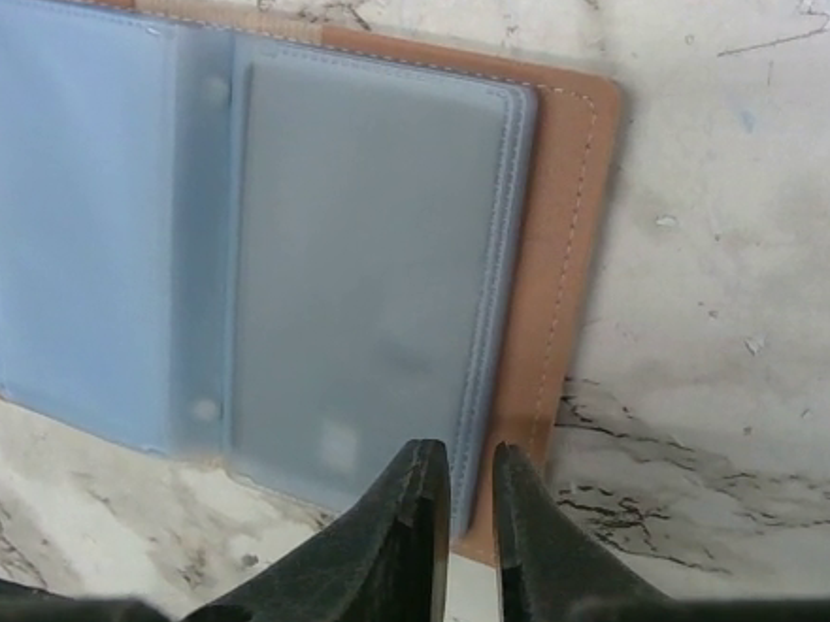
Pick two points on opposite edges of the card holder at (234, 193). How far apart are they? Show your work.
Real size ≈ 9.5 cm
Edge pixels: (165, 453), (243, 33)
Apparent size = √((243 - 165)² + (453 - 33)²) = 427 px
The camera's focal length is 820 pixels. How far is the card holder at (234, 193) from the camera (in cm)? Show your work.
Depth = focal length · real size / apparent size = 820 · 9.5 / 427 = 18.2 cm
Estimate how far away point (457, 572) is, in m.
0.190
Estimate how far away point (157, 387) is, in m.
0.185
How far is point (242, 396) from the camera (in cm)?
18.4
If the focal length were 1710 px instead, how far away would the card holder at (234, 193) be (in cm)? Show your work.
Depth = focal length · real size / apparent size = 1710 · 9.5 / 427 = 38.0 cm
